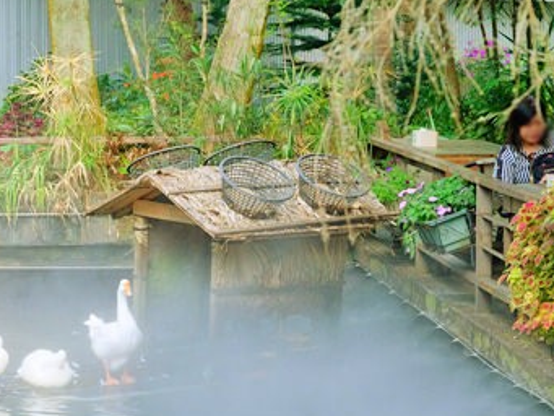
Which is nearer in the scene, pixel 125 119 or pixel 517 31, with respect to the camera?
pixel 517 31

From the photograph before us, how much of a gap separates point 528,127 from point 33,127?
27.6 ft

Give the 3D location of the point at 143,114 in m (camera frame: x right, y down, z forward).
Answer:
(-1.44, -1.01, 16.82)

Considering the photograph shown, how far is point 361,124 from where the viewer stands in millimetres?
14372

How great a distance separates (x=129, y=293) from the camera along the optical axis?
1096 cm

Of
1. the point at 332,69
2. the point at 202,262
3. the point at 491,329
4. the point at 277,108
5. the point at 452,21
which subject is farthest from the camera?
the point at 452,21

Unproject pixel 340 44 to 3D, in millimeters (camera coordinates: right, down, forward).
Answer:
(199, -514, 4886)

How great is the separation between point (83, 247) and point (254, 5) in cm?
355

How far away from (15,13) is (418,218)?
14.1m

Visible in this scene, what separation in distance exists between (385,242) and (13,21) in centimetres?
1187

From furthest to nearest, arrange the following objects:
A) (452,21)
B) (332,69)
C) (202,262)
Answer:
(452,21) → (202,262) → (332,69)

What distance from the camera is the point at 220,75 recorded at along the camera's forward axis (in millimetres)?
15878

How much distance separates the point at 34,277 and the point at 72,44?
3560 mm

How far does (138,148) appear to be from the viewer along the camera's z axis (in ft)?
50.3

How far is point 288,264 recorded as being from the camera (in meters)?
10.4

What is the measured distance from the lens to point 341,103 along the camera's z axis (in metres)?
4.90

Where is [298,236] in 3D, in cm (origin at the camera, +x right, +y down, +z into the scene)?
(14, 19, 1033)

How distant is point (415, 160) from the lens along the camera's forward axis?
12337 mm

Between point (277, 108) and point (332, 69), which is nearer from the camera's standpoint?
point (332, 69)

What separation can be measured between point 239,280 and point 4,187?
16.3ft

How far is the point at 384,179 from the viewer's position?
42.9 feet

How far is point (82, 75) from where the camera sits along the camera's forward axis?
1579 centimetres
